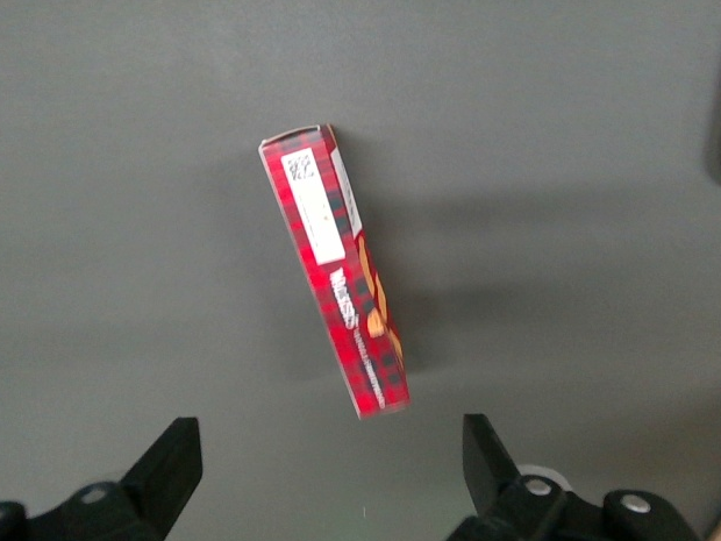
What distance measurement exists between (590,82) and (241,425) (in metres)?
0.452

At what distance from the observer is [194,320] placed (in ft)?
1.420

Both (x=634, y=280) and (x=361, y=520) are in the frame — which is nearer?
(x=634, y=280)

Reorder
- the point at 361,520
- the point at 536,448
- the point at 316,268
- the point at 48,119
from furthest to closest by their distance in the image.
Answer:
the point at 361,520
the point at 536,448
the point at 48,119
the point at 316,268

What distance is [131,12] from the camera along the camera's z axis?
1.139ft

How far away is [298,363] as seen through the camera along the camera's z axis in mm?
445

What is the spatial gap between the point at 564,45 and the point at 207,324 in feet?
1.273

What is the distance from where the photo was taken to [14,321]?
438 mm

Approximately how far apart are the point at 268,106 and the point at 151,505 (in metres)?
0.318

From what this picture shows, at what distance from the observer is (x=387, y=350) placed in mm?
332

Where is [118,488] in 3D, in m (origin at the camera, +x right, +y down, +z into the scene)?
(-0.059, 0.053, 0.109)

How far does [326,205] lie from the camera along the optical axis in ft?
0.980

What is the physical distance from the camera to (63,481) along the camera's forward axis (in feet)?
1.652

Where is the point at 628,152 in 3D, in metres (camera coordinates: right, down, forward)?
(0.220, -0.097, 0.369)

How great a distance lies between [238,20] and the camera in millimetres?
347

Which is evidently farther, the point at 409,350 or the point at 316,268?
the point at 409,350

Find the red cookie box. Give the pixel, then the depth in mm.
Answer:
(334, 269), 312 mm

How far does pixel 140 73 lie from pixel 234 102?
78mm
